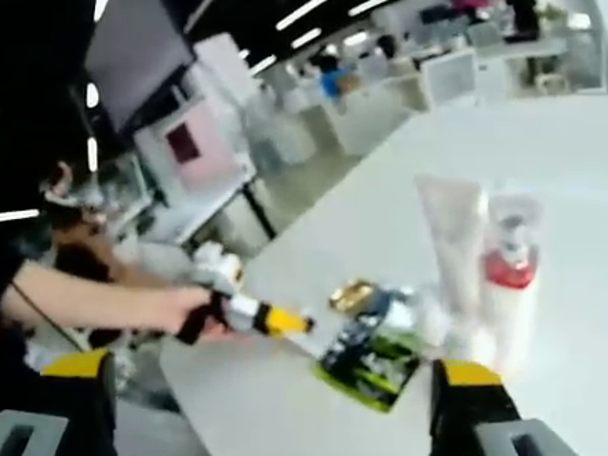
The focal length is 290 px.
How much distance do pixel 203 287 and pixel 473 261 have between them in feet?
1.087

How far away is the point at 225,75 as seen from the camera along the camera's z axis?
410.8 cm

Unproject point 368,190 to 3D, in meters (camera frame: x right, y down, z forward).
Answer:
(0.152, -0.085, 0.667)

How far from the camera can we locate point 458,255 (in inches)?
7.88

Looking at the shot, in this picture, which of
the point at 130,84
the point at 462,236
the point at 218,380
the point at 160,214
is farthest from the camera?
the point at 160,214

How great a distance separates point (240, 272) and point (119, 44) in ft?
2.296

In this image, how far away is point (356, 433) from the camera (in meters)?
0.228

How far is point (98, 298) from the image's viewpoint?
1.058ft

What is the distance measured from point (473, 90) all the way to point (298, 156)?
8.611ft

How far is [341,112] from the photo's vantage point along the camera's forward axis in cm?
277.1

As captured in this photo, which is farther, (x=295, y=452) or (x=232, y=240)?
(x=232, y=240)

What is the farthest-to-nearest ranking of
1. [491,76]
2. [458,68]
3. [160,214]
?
[491,76] → [458,68] → [160,214]

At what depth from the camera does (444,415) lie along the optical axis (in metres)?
0.067

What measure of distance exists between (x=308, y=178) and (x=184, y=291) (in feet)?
10.131

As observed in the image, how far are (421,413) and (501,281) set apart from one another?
0.145 metres

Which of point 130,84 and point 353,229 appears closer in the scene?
point 353,229

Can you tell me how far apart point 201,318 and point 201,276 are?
0.196 ft

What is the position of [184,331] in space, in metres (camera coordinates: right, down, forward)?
(-0.158, 0.141, 0.353)

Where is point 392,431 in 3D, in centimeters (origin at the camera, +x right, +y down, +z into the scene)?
(8.8, 18.7, 21.4)

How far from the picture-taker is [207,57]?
155.58 inches

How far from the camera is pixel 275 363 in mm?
356

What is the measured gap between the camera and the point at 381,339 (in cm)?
31.2

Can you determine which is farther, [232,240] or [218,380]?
[232,240]
